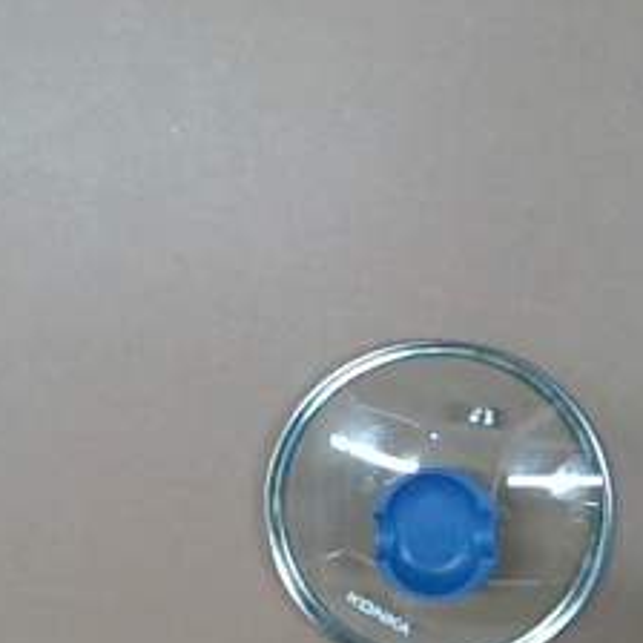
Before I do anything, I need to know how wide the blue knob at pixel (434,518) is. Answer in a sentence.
The span of the blue knob at pixel (434,518) from edge to edge is 2.1 inches.
